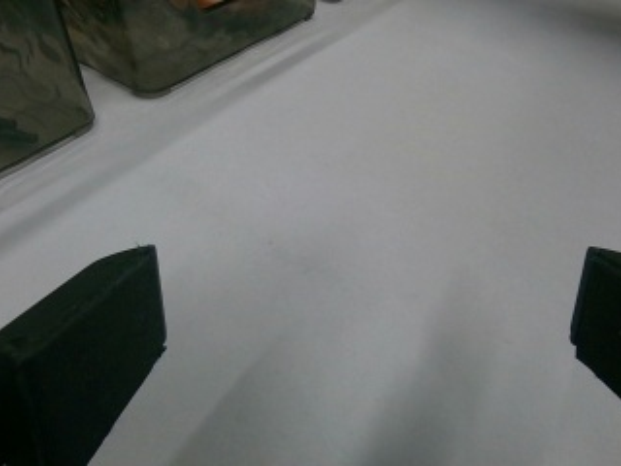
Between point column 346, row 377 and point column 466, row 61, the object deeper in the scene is point column 466, row 61.
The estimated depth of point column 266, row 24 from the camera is 25.0 cm.
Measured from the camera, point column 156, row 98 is 21.0 cm away.
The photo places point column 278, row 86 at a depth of 22.9 cm.
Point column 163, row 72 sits 20.5 cm from the camera.
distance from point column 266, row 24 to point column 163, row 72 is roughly 7.9 cm
